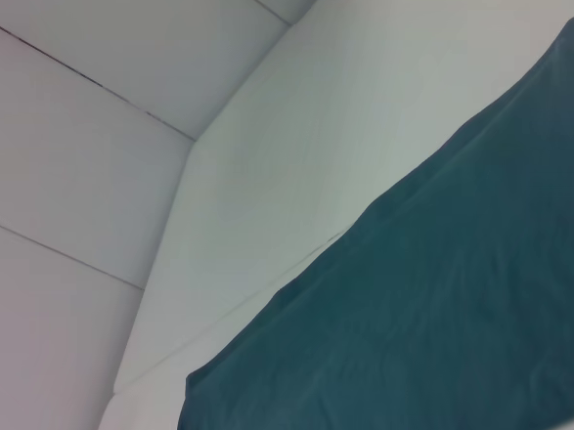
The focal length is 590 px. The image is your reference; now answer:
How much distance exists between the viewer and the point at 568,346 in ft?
0.964

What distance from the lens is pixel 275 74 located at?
1029mm

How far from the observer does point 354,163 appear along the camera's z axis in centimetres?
59.9

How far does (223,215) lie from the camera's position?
0.904 metres

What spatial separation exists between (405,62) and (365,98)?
0.204ft

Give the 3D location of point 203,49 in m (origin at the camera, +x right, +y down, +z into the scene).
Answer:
(-0.161, -0.322, 1.154)

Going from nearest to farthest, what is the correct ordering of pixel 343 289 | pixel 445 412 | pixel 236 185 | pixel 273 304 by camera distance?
1. pixel 445 412
2. pixel 343 289
3. pixel 273 304
4. pixel 236 185

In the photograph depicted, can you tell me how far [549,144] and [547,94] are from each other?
0.144 feet

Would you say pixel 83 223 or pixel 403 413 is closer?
pixel 403 413

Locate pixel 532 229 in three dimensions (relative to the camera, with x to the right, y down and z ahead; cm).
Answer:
(14.4, 0.8, 35.1)

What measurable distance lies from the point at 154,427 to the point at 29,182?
57.1 cm

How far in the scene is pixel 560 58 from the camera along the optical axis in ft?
1.310

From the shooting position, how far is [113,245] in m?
1.135

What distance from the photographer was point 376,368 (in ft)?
1.356

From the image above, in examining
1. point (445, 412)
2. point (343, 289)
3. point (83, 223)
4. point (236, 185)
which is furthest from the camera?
point (83, 223)

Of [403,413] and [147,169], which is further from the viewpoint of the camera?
[147,169]

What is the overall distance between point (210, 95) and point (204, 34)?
150 millimetres

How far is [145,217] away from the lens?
1201mm

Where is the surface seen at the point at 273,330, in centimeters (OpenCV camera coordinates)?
(-1.3, 11.3, 57.7)

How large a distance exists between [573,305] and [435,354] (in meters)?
0.095

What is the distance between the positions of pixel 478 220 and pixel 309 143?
368 mm

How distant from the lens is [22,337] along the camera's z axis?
96.9cm

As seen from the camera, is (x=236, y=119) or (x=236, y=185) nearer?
(x=236, y=185)
